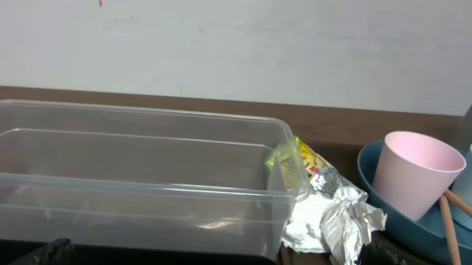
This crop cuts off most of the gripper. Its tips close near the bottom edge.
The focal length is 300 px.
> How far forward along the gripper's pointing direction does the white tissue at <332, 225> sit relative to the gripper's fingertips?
5.9 inches
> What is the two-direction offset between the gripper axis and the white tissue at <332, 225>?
Right by 4.1 inches / down by 4.5 inches
